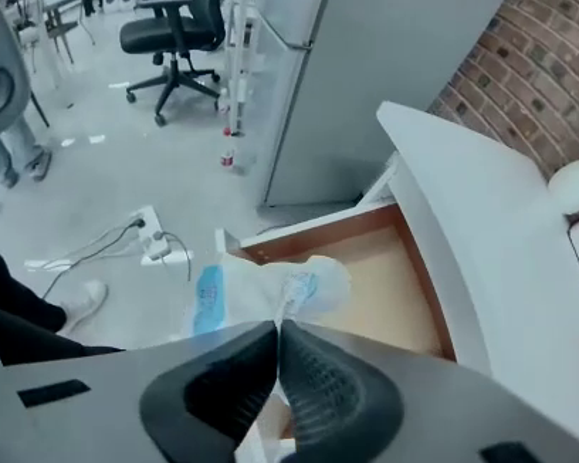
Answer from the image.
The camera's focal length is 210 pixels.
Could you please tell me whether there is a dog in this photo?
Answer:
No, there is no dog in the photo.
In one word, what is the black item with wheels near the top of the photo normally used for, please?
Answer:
Sitting
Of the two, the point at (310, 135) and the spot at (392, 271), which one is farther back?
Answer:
point at (310, 135)
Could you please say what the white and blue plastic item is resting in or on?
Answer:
The white and blue plastic item is resting partly in the open drawer.
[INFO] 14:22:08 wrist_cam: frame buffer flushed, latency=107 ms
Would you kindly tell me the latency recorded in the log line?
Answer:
107 ms
